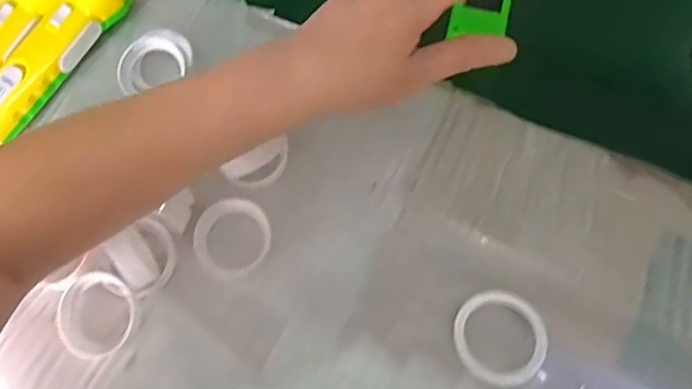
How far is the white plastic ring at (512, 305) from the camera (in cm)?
38.7
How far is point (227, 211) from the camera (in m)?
0.43
